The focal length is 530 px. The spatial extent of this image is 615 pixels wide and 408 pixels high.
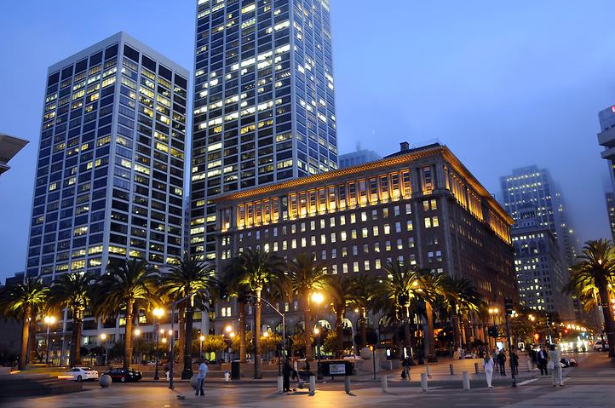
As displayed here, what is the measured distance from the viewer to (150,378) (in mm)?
66076

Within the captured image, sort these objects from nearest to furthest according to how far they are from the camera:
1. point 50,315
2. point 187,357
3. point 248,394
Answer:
point 248,394 < point 187,357 < point 50,315

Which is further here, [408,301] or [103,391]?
[408,301]

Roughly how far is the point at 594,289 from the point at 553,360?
3741cm

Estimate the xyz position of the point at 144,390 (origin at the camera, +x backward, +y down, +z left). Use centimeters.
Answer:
(-4260, 1466, 1280)

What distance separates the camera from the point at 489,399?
24951mm

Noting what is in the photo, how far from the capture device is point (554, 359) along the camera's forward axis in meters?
30.6

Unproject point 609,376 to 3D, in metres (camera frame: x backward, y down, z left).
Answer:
(-36.80, 11.91, -20.90)

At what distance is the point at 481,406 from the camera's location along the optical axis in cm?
2209

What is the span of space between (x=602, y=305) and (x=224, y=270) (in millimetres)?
42900

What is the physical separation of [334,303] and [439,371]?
22.1 meters

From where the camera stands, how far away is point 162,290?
66.2m

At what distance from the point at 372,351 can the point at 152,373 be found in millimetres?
35533

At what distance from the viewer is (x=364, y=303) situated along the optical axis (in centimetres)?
7874

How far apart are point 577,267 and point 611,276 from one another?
11.4ft

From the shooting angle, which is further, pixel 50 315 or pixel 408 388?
pixel 50 315

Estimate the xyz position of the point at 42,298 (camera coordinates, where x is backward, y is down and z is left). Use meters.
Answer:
(-78.57, 13.69, 38.41)

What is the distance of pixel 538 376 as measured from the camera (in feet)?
134

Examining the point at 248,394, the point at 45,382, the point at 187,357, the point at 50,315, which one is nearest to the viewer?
the point at 248,394

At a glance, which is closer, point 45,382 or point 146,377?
point 45,382

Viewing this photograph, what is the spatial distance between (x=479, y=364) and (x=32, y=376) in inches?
1764

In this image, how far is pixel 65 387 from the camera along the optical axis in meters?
40.9

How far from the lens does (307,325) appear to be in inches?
2484
